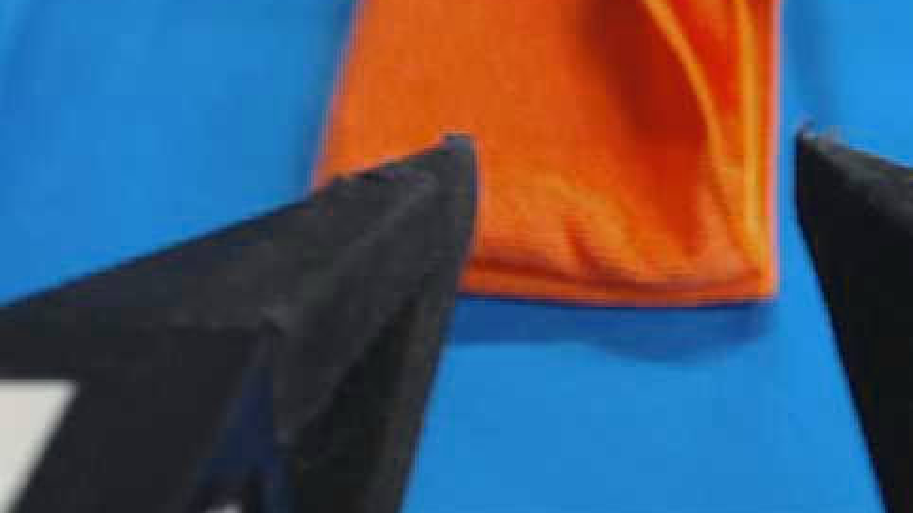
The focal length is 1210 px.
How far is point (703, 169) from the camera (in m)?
0.381
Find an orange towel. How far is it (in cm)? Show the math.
Position in the image: (561, 99)
Edge pixels: (334, 89), (778, 121)
Size in pixels = sqrt((778 - 334)^2 + (121 - 89)^2) = 445 px
Actual size ≈ 15.0 cm
Distance = focal length * actual size / size in pixels = 1210 * 15.0 / 445 = 40.8 cm
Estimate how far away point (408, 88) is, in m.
0.409
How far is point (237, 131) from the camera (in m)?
0.411
